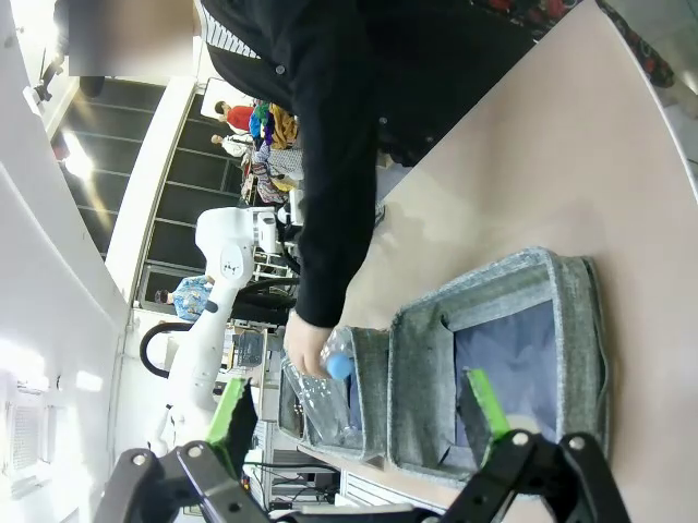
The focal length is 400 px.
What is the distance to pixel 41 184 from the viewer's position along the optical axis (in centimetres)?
234.2

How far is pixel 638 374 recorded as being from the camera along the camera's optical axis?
0.879ft

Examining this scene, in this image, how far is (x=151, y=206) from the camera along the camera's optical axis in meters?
5.585

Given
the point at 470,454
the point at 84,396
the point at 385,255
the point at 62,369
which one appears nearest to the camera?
the point at 470,454

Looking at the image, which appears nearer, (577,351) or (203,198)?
(577,351)

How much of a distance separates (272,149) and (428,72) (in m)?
2.094

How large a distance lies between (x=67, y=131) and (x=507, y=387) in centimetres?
643.2

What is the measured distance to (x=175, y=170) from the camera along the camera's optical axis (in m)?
6.162

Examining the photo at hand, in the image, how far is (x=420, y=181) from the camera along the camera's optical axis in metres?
0.709

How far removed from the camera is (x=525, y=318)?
41.0cm

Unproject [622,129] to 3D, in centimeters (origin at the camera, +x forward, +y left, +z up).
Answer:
(31.2, -27.4, 14.1)

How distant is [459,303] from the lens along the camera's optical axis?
0.494 meters

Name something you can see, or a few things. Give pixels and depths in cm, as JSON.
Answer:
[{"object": "basket", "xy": [437, 360], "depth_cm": 54.0}]

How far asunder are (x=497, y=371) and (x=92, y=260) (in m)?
4.415

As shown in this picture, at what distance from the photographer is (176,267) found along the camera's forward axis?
594.8cm

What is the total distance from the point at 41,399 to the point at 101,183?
12.802 feet

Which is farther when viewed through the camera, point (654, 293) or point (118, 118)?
point (118, 118)

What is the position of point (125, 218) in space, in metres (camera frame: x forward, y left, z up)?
(5.367, 3.463, 0.778)
